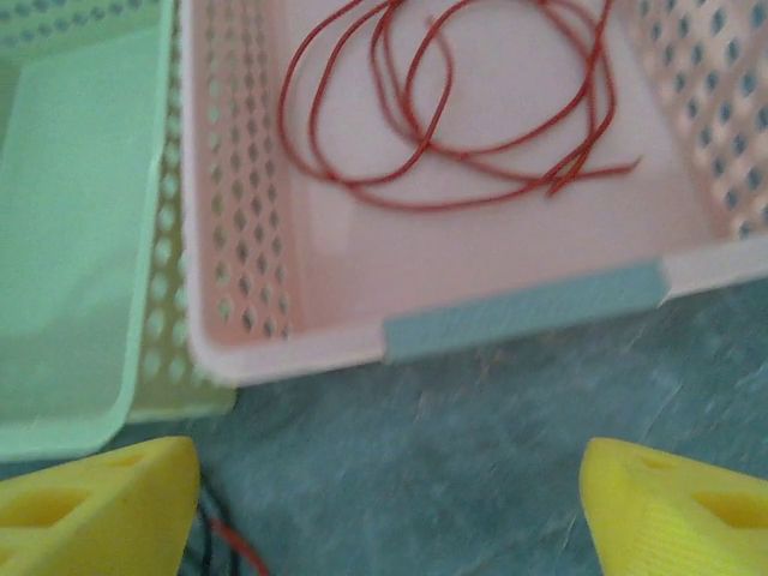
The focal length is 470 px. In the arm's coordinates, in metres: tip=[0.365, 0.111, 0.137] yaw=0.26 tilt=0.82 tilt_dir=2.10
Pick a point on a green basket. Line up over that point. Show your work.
Green basket: at (84, 63)
Spot straight below the gripper: (465, 450)
Gap right in the picture ≈ -0.257 m
Gap up in the picture ≈ 0.263 m
Picture right, in the arm's axes = (cos(yaw), sin(yaw)) = (cos(0.26), sin(0.26)) = (0.966, 0.257)
Picture up, in the arm's axes = (-sin(yaw), cos(yaw)) = (-0.257, 0.966)
Move = gap right * picture right + gap up * picture up = -0.257 * (0.966, 0.257) + 0.263 * (-0.257, 0.966) = (-0.316, 0.188) m
New position = tip + move = (0.365, 0.111) + (-0.316, 0.188) = (0.049, 0.299) m
Distance to move = sqrt((-0.316)^2 + 0.188^2) = 0.368 m
Lined up before the move (within 0.02 m)? 0.368 >= 0.02, so no
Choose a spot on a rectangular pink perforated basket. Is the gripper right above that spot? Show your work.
Rectangular pink perforated basket: at (310, 281)
Spot straight below the gripper: (465, 450)
Gap right in the picture ≈ -0.073 m
Gap up in the picture ≈ 0.082 m
Picture right, in the arm's axes = (cos(yaw), sin(yaw)) = (cos(0.26), sin(0.26)) = (0.966, 0.257)
Picture up, in the arm's axes = (-sin(yaw), cos(yaw)) = (-0.257, 0.966)
Move = gap right * picture right + gap up * picture up = -0.073 * (0.966, 0.257) + 0.082 * (-0.257, 0.966) = (-0.092, 0.060) m
New position = tip + move = (0.365, 0.111) + (-0.092, 0.060) = (0.273, 0.171) m
Distance to move = sqrt((-0.092)^2 + 0.060^2) = 0.110 m
Lined up (within 0.02 m)? 0.110 >= 0.02, so no
